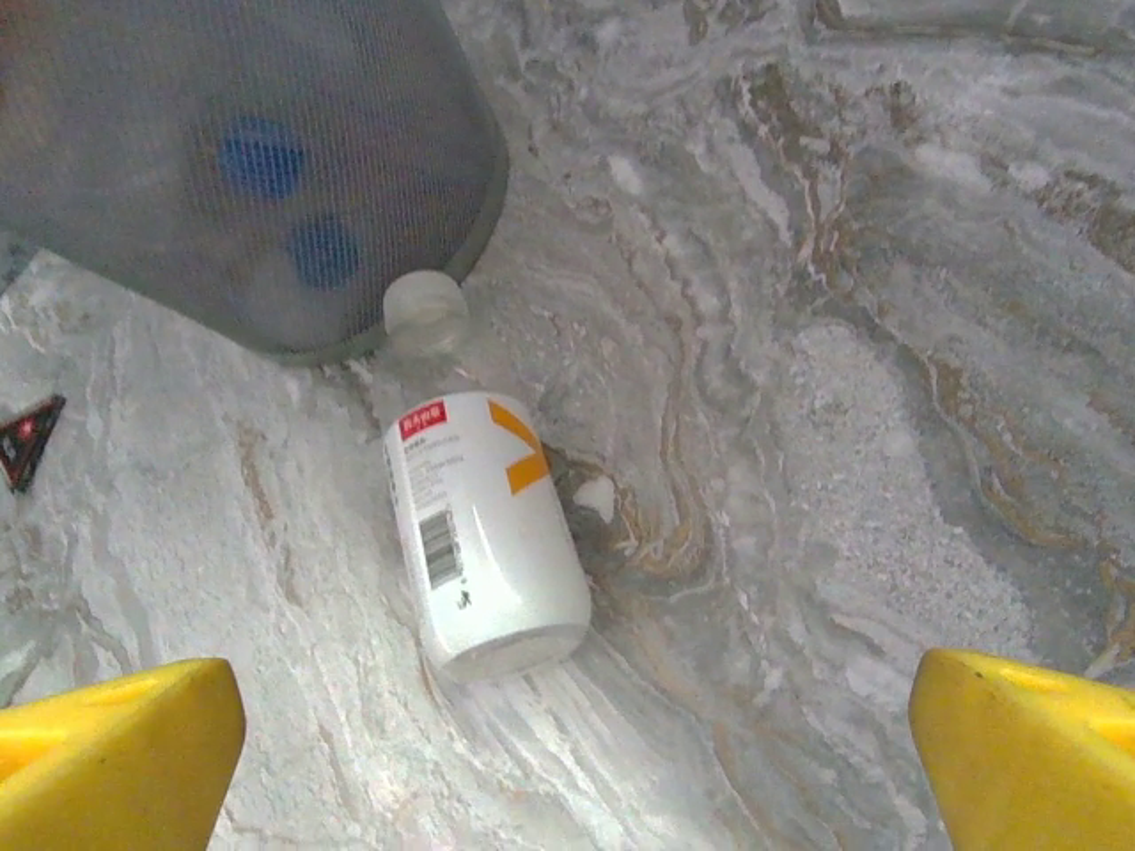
### the white bottle @ x=499, y=580 broader than 30 mm
yes

### Taking depth into account, what's the distance between the orange label @ x=529, y=468 and the small red triangular marker @ x=25, y=435? A rough figure will do.
Just about 400 mm.

### camera to the white bottle @ x=499, y=580 distance pls
A rough figure will do.
About 242 mm.

### Say which is nearer to the lens: the small red triangular marker or the orange label @ x=529, y=468.
Looks like the orange label.

